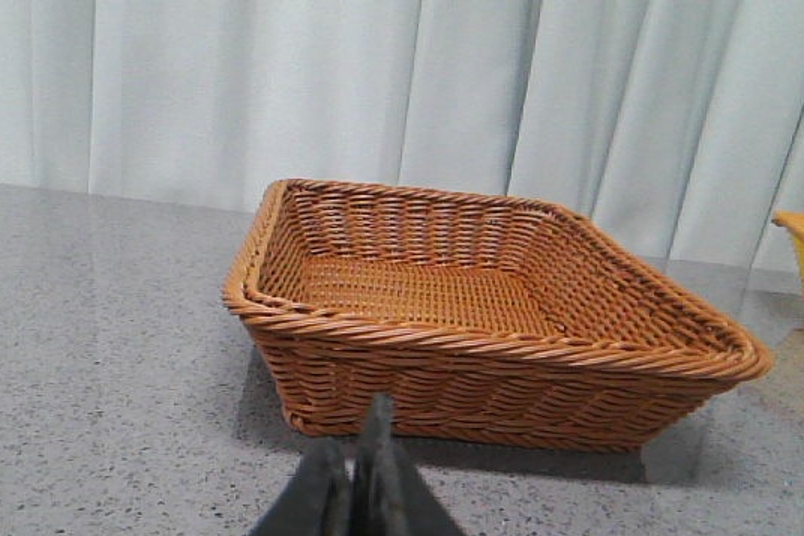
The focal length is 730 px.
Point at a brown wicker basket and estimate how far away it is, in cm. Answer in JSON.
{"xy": [482, 376], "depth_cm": 30.7}
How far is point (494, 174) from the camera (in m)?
0.767
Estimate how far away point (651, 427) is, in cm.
33.8
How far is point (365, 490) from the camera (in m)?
0.109
